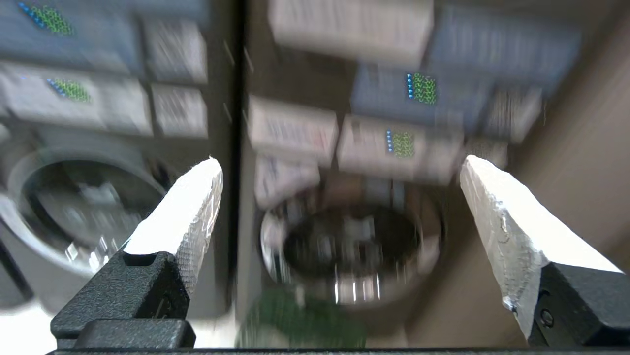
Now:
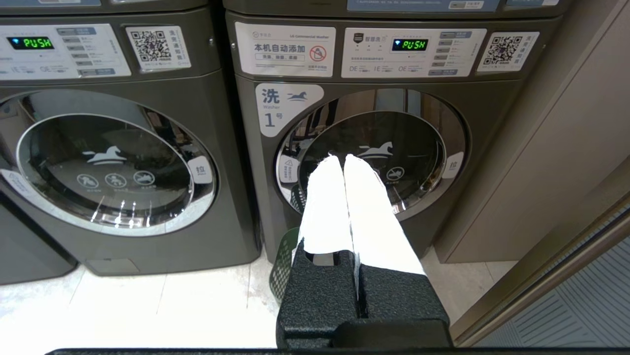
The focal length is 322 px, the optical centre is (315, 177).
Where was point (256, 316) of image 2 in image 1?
out of view
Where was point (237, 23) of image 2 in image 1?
[252, 96]
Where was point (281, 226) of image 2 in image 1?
[258, 288]
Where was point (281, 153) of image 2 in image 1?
[270, 221]
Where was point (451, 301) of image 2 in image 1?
out of view
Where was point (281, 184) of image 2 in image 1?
[264, 251]
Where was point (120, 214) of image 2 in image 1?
[98, 253]
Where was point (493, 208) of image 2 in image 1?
[468, 298]
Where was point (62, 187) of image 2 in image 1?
[47, 218]
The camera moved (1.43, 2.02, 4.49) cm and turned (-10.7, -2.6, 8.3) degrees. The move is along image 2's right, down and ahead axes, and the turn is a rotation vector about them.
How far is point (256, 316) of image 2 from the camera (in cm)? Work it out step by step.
In image 1: out of view, so can't triangulate
Depth ≈ 119.3 cm
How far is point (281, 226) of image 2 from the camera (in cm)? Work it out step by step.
In image 1: (258, 288)
Lens distortion: small
With the camera's turn undone = (258, 288) rotated by (10.7, 2.6, -8.3) degrees = (287, 229)
Shift in x = 287 - 281 = 6 px, too small to triangulate
Depth ≈ 110.5 cm
